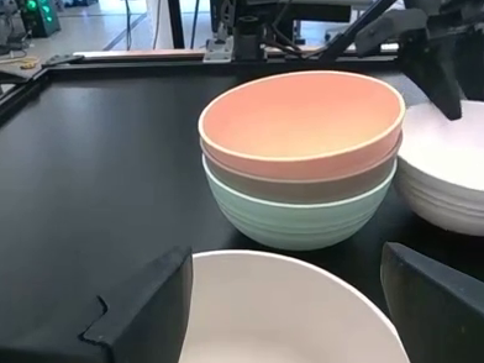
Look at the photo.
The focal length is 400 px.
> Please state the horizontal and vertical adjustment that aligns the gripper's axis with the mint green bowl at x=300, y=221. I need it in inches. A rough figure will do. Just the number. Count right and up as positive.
+1, -2
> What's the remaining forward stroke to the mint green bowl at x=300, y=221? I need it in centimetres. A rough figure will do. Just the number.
16
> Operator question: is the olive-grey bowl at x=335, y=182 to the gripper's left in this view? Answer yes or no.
No
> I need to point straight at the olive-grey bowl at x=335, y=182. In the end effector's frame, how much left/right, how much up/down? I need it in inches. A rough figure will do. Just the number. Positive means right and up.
+2, -1
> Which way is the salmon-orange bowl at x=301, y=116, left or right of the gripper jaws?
right
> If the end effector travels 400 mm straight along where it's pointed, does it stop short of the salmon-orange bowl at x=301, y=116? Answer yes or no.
No
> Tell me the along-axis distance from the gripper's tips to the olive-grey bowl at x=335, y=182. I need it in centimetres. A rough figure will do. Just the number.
15
